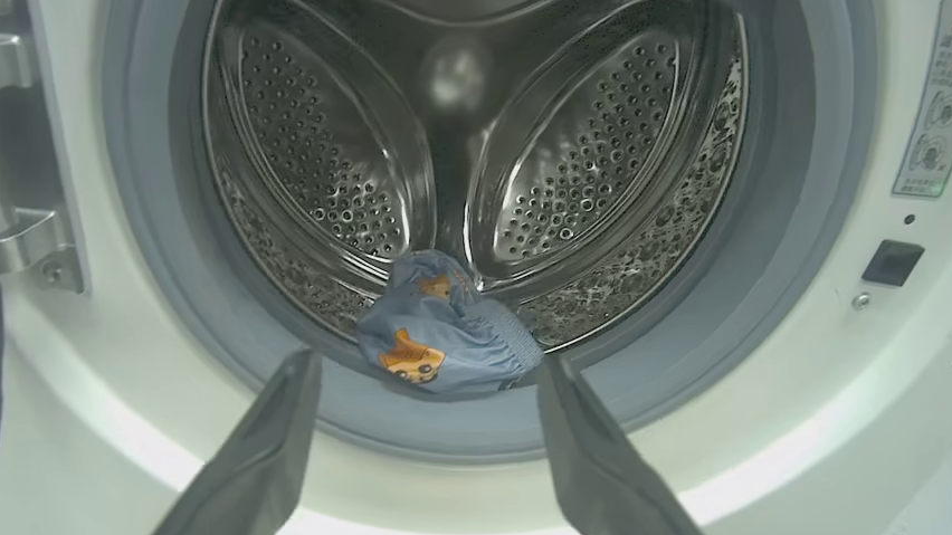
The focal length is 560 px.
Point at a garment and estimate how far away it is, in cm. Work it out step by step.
Location: (440, 328)
Opposite edges: (384, 294), (519, 379)
Size in the image = √((519 - 384)² + (379 - 294)²) = 160 px
True size ≈ 11.4 cm
Distance from the camera = focal length · true size / size in the image = 560 · 11.4 / 160 = 39.9 cm
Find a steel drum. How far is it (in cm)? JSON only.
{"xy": [456, 110], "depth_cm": 58.4}
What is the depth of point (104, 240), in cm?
26.2
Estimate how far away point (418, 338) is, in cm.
36.4
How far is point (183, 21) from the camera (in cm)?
21.3
